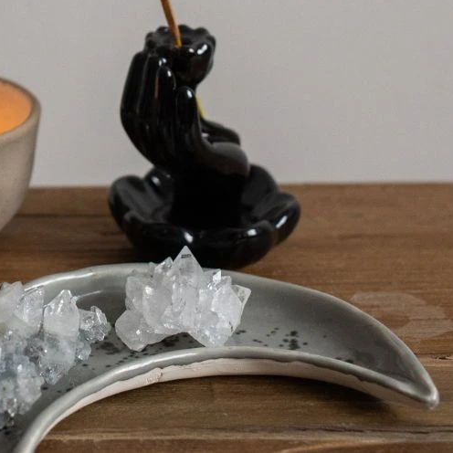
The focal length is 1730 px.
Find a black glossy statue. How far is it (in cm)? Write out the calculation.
Pixel: (193, 165)
Edges: (148, 34), (230, 266)
Span in the image = √((230 − 148)² + (266 − 34)²) = 246 px
Real span ≈ 10.4 cm
Depth = focal length × real span / span in the image = 1730 × 10.4 / 246 = 73.1 cm
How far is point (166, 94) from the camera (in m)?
0.720
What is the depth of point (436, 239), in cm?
76.8
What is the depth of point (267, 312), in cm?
68.6
